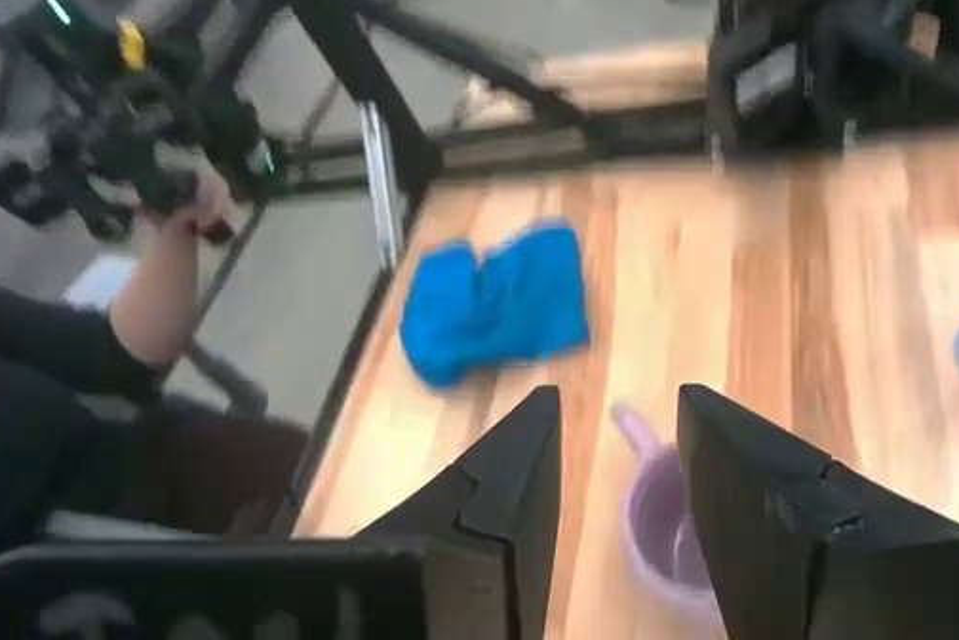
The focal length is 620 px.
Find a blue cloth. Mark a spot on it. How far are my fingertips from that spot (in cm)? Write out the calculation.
Where the fingertips would meet: pixel (620, 404), depth ~ 10.9 cm
Blue cloth: pixel (495, 313), depth ~ 50.2 cm
Ahead = object depth - fingertip depth = 50.2 - 10.9 = 39.3 cm
Right of the fingertips ~ -6.3 cm
Down from the fingertips ~ -0.7 cm
Distance = sqrt(ahead**2 + right**2 + down**2) = sqrt(39.3**2 + (-6.3)**2 + (-0.7)**2) = 39.8 cm
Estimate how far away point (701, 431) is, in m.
0.089
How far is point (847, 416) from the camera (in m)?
0.398
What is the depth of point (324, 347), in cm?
58.7
